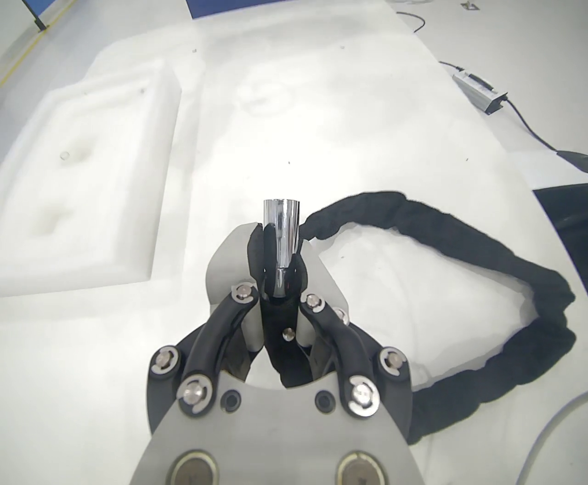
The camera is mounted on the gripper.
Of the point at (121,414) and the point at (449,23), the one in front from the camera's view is the point at (121,414).
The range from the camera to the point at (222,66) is three hundred thirty-six millimetres.
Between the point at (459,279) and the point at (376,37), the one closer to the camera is the point at (459,279).
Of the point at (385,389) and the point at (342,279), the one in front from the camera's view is the point at (385,389).
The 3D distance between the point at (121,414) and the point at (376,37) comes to five hundred sixty-three millimetres.
